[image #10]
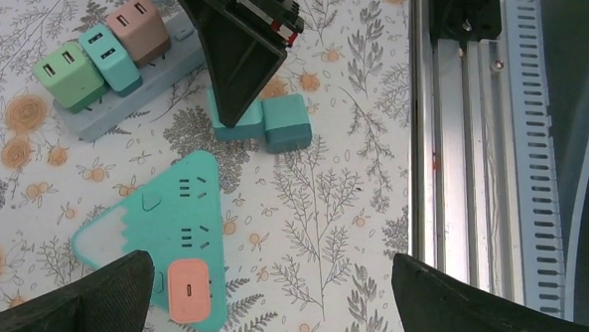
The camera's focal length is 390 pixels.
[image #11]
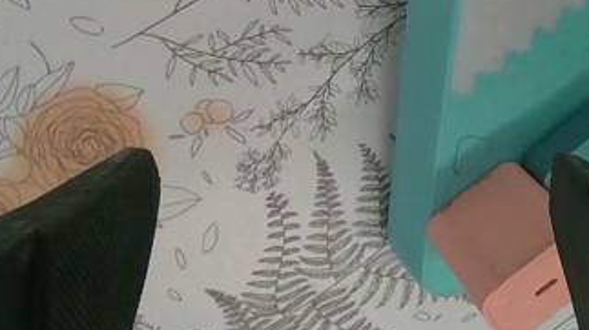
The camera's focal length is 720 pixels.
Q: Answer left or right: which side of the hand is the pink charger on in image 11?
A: right
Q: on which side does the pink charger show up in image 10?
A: left
